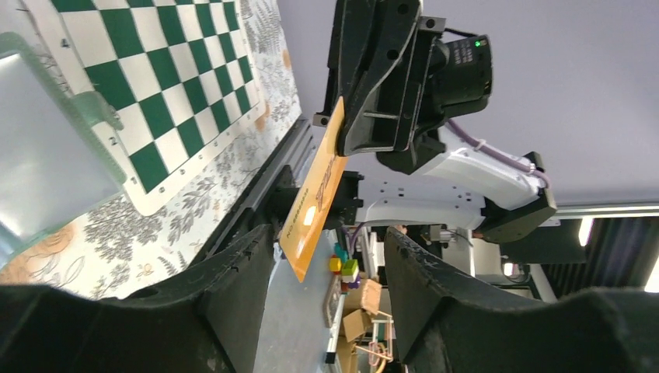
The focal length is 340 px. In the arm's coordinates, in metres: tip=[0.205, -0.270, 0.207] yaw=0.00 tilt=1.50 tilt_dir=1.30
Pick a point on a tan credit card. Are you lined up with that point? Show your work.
Tan credit card: at (308, 215)
Going straight down, the gripper lands at: (289, 234)
Offset right in the image ≈ 0.007 m
Offset up in the image ≈ 0.012 m
Image right, in the arm's axes = (cos(yaw), sin(yaw)) = (cos(0.00), sin(0.00)) = (1.000, 0.000)
Image up, in the arm's axes = (-sin(yaw), cos(yaw)) = (0.000, 1.000)
Move = offset right · image right + offset up · image up = 0.007 · (1.000, 0.000) + 0.012 · (0.000, 1.000) = (0.007, 0.012) m
New position = tip + move = (0.205, -0.270) + (0.007, 0.012) = (0.212, -0.258) m
Length of the move = √(0.007² + 0.012²) = 0.014 m
Lined up (within 0.02 m)? 0.014 < 0.02, so yes
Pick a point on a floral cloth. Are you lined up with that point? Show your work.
Floral cloth: at (117, 250)
Going straight down, the gripper lands at: (289, 234)
Offset right in the image ≈ 0.075 m (measured parallel to the ground, though from here the point appears left of the landing spot)
Offset up in the image ≈ 0.021 m (measured parallel to the ground, though from here the point appears below the landing spot)
Image right, in the arm's axes = (cos(yaw), sin(yaw)) = (cos(0.00), sin(0.00)) = (1.000, 0.000)
Image up, in the arm's axes = (-sin(yaw), cos(yaw)) = (0.000, 1.000)
Move = offset right · image right + offset up · image up = 0.075 · (1.000, 0.000) + 0.021 · (0.000, 1.000) = (0.075, 0.021) m
New position = tip + move = (0.205, -0.270) + (0.075, 0.021) = (0.280, -0.249) m
Length of the move = √(0.075² + 0.021²) = 0.078 m
Lined up (within 0.02 m)? 0.078 ≥ 0.02, so no
